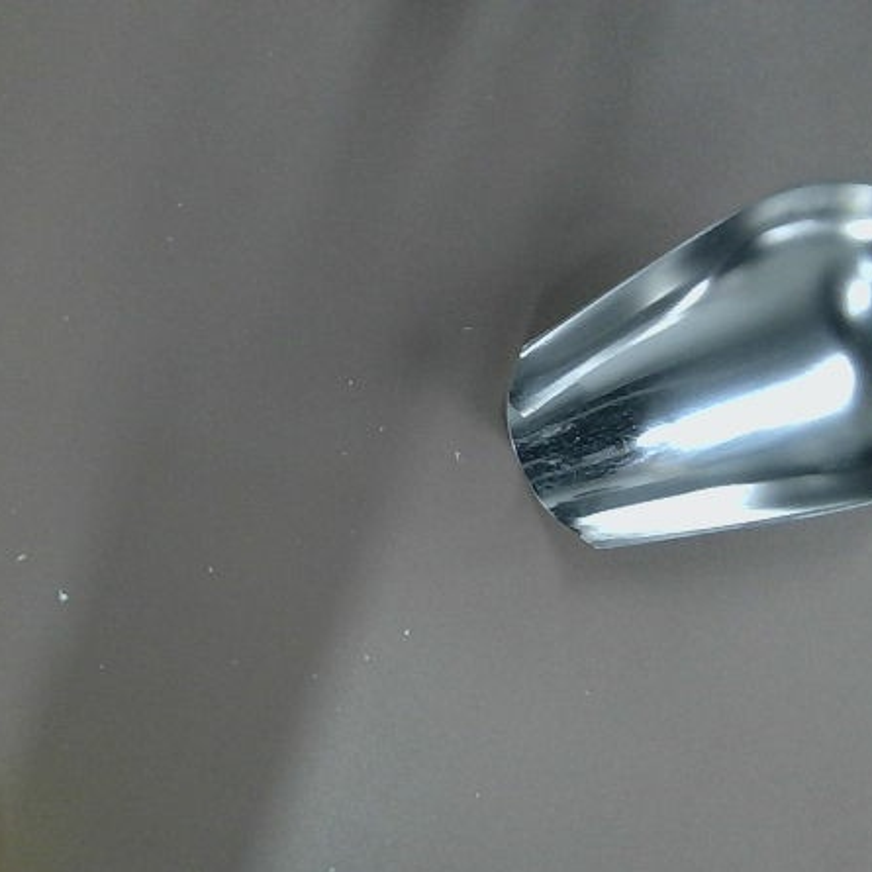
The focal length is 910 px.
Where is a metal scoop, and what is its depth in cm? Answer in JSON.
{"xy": [798, 363], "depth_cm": 28.0}
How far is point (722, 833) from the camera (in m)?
0.309
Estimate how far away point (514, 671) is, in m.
0.307
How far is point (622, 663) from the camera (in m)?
0.307
